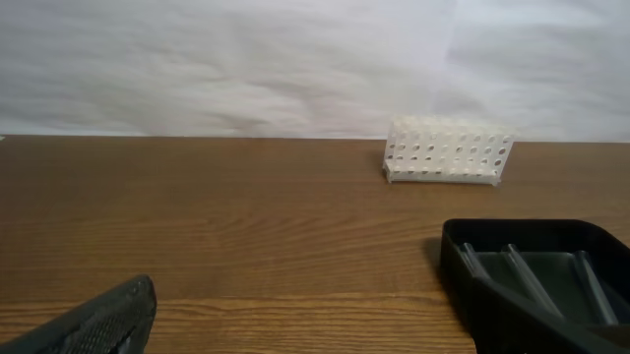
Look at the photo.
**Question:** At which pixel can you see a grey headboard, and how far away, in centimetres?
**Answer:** I don't see the grey headboard anywhere in the frame.

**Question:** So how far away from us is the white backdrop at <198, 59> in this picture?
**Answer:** 56.9 centimeters.

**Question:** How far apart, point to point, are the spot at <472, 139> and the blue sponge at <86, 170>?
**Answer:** This photo doesn't show any blue sponge.

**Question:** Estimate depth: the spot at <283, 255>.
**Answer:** 35.4 centimeters.

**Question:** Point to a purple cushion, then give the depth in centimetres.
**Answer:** The camera can't see the purple cushion from here.

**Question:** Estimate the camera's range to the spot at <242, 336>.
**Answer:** 26.8 centimeters.

